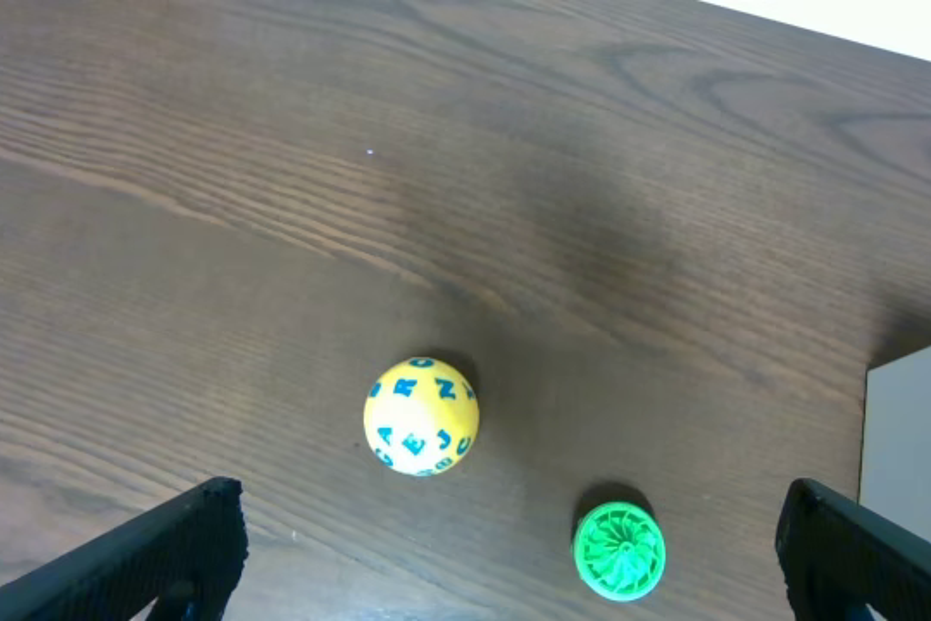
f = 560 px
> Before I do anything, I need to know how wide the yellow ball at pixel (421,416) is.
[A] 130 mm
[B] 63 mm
B
